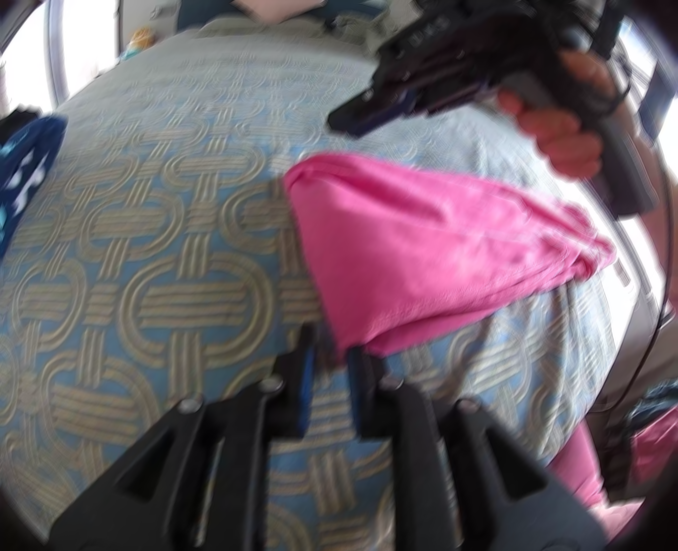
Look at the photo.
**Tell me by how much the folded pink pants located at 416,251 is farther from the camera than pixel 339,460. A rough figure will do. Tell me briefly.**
The folded pink pants located at 416,251 sits 0.04 m further back.

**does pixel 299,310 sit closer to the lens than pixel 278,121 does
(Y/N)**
Y

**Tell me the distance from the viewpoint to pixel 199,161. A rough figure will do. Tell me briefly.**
0.19 m.

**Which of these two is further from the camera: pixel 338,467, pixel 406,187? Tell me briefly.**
That would be pixel 406,187.

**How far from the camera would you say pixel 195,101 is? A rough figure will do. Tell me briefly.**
Around 0.26 m.

